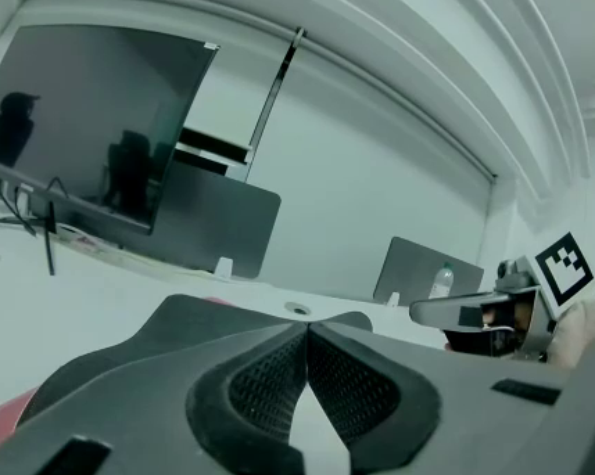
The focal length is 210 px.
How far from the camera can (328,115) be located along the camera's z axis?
82.5cm

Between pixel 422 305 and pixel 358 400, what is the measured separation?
0.167 meters

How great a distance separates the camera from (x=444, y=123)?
995 millimetres

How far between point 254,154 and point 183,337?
0.688m

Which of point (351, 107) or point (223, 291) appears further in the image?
point (351, 107)

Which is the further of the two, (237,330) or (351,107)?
(351,107)

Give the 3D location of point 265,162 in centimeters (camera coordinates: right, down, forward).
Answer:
(-12.7, -29.2, 78.4)

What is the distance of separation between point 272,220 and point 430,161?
1051mm

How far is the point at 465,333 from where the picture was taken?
16.7 cm

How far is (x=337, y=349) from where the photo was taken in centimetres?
8.3

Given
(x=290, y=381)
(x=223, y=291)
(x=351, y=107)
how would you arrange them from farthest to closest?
(x=351, y=107)
(x=223, y=291)
(x=290, y=381)

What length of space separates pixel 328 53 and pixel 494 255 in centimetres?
173.0

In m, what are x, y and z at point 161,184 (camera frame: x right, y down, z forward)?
(-0.231, -0.086, 0.316)

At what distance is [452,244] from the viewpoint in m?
1.193

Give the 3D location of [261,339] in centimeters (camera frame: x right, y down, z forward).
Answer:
(-1.6, 4.7, 9.0)

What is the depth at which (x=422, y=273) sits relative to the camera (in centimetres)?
74.5

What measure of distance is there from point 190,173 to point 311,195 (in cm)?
51.0

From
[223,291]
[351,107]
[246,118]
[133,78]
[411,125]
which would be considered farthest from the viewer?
[411,125]

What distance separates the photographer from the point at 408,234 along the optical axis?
1.053 m

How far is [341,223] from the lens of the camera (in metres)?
0.919

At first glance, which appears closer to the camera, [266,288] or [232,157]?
[266,288]

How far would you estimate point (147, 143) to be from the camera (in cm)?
29.3

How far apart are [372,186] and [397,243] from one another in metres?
0.369
